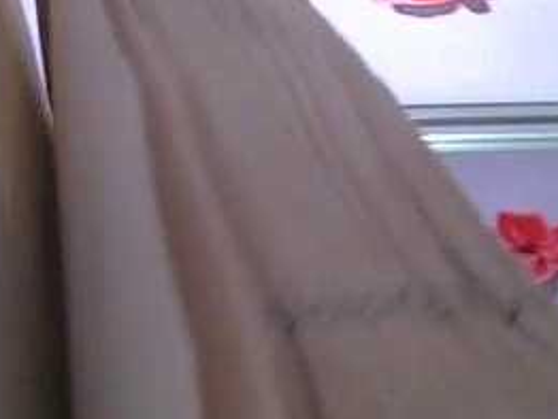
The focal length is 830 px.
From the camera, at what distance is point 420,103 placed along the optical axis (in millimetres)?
757

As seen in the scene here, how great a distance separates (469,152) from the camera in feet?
2.536

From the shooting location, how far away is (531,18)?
0.618 metres

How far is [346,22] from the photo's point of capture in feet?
2.111

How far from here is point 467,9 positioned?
2.021 feet

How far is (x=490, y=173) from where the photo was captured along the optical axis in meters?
0.762

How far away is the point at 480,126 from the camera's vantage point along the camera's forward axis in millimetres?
759

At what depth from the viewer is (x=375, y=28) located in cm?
64.7

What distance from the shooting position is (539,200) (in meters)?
0.746
